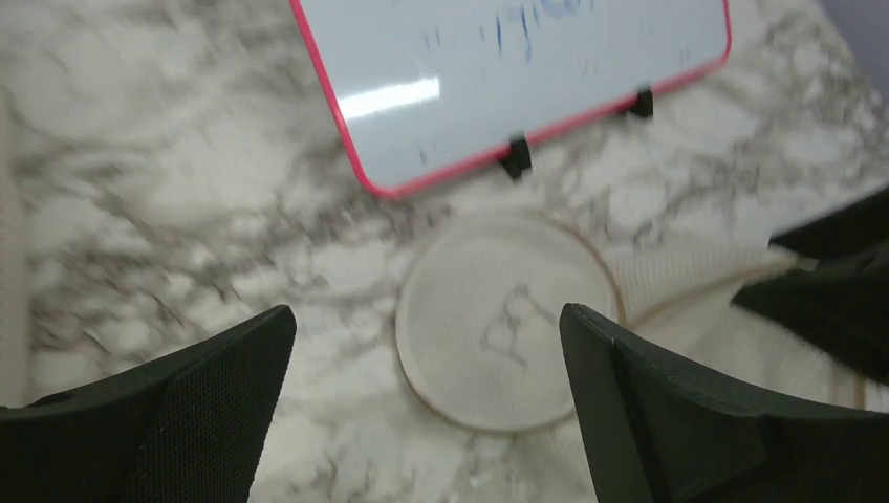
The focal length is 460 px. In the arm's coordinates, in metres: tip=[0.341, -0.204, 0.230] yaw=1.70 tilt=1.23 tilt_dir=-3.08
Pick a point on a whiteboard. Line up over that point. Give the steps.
Whiteboard: at (452, 75)
Where the gripper would land: (384, 375)
Gap right in the image ~ 0.036 m
Gap up in the image ~ 0.210 m
Image right, in the arm's axes = (cos(yaw), sin(yaw)) = (cos(1.70), sin(1.70)) = (-0.129, 0.992)
Image up, in the arm's axes = (-sin(yaw), cos(yaw)) = (-0.992, -0.129)
Move = gap right * image right + gap up * image up = 0.036 * (-0.129, 0.992) + 0.210 * (-0.992, -0.129) = (-0.213, 0.009) m
New position = tip + move = (0.341, -0.204) + (-0.213, 0.009) = (0.128, -0.195) m
Length of the move = sqrt((-0.213)**2 + 0.009**2) = 0.213 m
Already lined up (within 0.02 m)? 0.213 >= 0.02, so no
